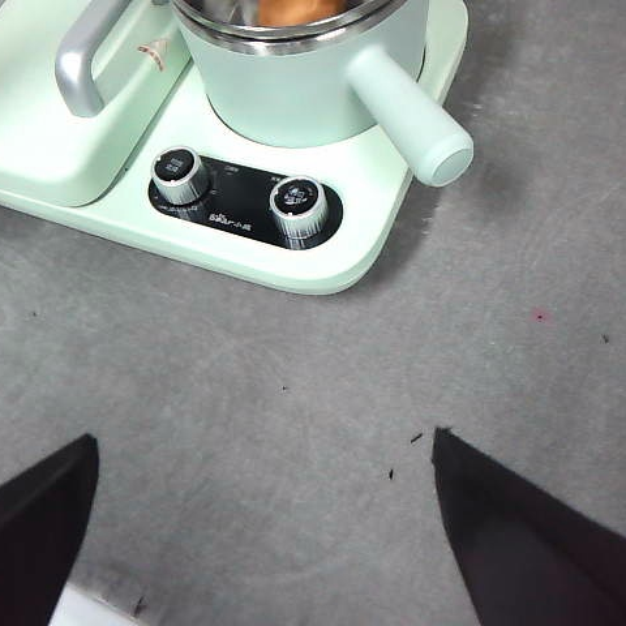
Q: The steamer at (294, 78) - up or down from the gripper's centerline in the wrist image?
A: up
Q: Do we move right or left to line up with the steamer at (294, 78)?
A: right
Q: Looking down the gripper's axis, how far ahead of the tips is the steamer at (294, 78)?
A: 10 inches
